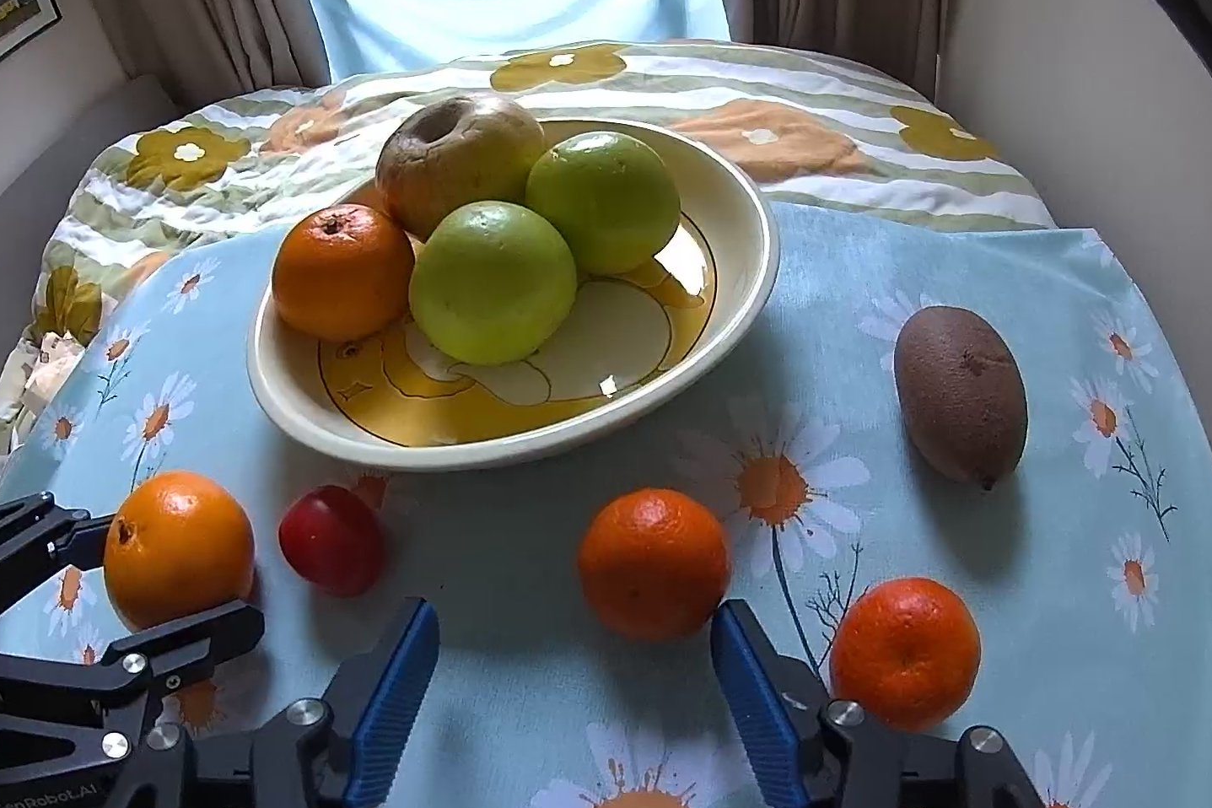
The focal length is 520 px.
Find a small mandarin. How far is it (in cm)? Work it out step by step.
Pixel: (652, 562)
Edges: (615, 631), (692, 499)
Span in the image = √((692 - 615)² + (631 - 499)²) = 153 px
True span ≈ 3.5 cm
Depth = focal length × true span / span in the image = 520 × 3.5 / 153 = 11.9 cm
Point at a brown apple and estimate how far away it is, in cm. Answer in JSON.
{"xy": [458, 156], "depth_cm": 15.5}
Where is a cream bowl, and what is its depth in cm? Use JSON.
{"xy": [730, 316], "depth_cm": 13.6}
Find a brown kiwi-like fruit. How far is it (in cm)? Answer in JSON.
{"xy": [960, 394], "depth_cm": 11.5}
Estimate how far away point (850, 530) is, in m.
0.14
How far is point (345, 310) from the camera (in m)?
0.17
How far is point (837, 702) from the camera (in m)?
0.08
